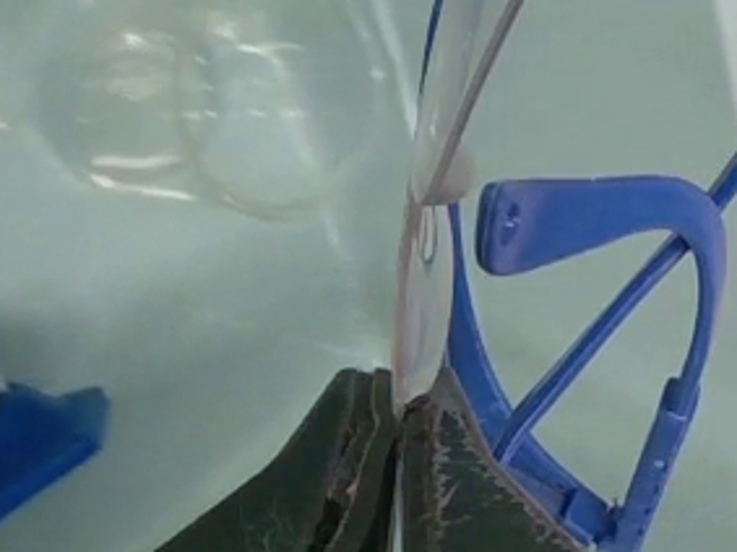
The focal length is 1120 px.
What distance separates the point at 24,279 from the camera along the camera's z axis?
29.2 cm

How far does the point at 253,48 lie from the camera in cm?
32.4

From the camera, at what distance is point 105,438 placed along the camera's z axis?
30.9 centimetres

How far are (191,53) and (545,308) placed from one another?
0.12 metres

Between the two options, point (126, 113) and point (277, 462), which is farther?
point (126, 113)

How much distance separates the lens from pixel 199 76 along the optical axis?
1.035ft

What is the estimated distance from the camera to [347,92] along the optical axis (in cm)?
32.3

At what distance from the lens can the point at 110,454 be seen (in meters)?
0.31

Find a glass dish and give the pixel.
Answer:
[199,92]

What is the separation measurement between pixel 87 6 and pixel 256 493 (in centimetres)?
22.2

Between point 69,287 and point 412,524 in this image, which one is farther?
point 69,287

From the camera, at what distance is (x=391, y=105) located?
1.034ft

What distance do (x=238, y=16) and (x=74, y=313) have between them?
0.310 feet

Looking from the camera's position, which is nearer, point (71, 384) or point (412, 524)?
point (412, 524)

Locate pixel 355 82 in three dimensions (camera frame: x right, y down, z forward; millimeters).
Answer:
(-3, -56, 320)

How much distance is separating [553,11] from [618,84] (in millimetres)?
24

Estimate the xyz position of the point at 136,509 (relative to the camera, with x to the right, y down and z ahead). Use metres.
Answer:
(-0.063, 0.063, 0.319)

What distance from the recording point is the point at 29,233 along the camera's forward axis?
11.46 inches
